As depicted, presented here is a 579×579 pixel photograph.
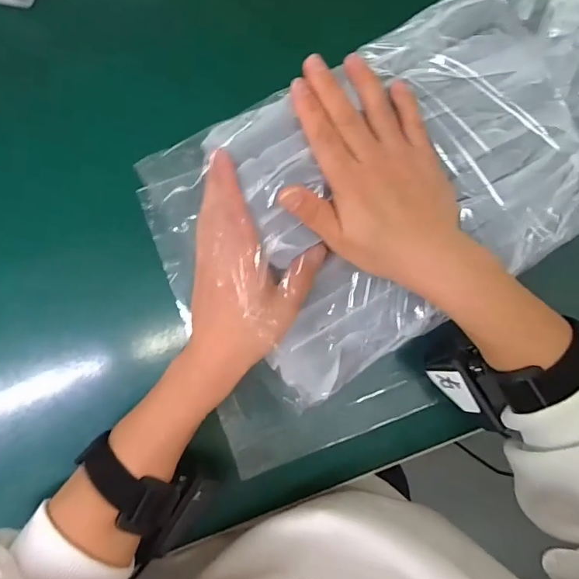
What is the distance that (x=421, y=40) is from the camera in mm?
318

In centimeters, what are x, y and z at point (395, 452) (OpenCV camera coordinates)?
(8.4, 13.3, 38.1)

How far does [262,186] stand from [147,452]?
19.3 centimetres

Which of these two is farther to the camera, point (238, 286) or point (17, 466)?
point (17, 466)

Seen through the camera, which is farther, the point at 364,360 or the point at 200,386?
the point at 364,360

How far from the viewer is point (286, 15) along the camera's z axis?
39.1cm

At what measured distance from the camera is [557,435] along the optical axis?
0.297 meters

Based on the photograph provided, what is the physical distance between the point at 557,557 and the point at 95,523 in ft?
0.937

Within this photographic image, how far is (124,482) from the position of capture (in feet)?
0.909

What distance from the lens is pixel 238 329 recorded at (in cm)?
29.8

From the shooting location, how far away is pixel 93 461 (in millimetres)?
281

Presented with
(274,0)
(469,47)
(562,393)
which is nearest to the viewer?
(562,393)

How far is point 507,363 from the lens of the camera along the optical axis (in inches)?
11.71

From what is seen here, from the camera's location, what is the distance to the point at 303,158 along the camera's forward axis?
0.304 metres

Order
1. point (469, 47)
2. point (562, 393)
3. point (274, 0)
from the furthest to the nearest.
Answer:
point (274, 0) → point (469, 47) → point (562, 393)

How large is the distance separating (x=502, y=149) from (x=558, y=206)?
2.24 inches

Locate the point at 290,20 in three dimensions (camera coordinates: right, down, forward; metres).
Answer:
(-0.001, -0.252, 0.393)

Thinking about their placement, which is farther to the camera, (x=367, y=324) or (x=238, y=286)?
(x=367, y=324)

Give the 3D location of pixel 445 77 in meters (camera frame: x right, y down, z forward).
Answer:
(0.108, -0.151, 0.313)

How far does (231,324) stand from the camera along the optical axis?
298 millimetres

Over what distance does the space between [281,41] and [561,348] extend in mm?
341

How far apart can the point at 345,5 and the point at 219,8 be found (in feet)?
0.379

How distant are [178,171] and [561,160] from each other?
0.277 meters
